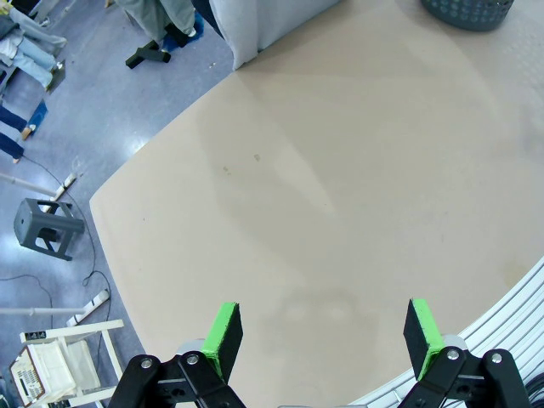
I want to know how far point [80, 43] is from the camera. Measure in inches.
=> 92.9 in
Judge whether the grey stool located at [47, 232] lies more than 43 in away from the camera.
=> yep
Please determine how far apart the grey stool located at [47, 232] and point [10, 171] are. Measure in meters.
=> 1.524 m
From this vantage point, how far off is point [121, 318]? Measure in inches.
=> 61.8 in
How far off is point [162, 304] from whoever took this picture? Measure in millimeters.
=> 503 mm
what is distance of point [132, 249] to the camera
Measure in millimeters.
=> 549 mm
